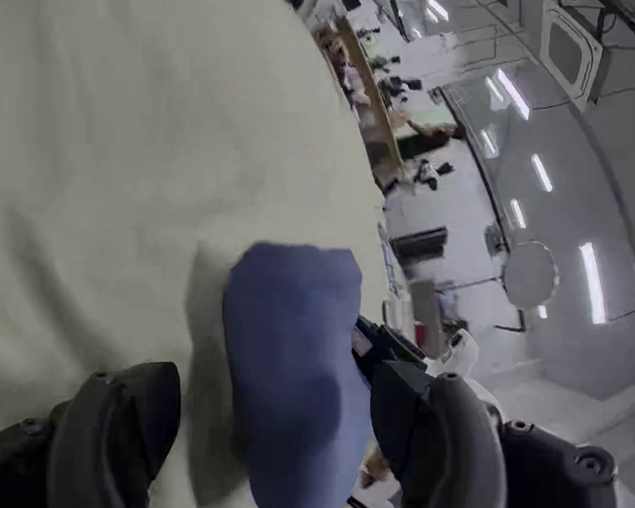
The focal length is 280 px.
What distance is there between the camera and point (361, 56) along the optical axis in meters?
1.291

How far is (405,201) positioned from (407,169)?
1080 millimetres

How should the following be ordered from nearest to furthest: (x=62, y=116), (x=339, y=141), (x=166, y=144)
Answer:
(x=62, y=116) < (x=166, y=144) < (x=339, y=141)

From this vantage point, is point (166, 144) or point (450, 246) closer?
point (166, 144)

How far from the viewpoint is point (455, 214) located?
5082 mm

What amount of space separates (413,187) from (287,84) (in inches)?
159.66

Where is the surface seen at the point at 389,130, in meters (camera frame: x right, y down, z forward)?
(0.555, -0.898, 1.922)

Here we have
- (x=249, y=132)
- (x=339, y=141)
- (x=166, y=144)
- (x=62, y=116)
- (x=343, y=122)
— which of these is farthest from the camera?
(x=343, y=122)

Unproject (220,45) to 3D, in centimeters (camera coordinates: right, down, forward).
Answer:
(-8.2, -19.3, 20.0)

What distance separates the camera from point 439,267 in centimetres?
529.7

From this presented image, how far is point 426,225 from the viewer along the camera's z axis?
16.826 ft

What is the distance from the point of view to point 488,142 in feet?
18.413

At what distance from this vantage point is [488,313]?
495.1cm

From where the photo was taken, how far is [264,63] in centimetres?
29.2

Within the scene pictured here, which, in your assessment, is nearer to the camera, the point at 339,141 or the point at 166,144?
the point at 166,144

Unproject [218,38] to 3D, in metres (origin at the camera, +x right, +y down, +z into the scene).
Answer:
(-0.085, -0.202, 0.198)

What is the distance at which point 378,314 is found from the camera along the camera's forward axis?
60.2 centimetres

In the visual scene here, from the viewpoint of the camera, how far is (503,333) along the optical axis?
15.792ft

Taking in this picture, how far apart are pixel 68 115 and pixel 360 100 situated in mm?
4845

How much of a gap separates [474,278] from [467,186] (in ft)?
5.867

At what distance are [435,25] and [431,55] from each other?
177.6 cm

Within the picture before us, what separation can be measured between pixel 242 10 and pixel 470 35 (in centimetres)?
770.5

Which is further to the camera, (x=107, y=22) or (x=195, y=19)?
(x=195, y=19)
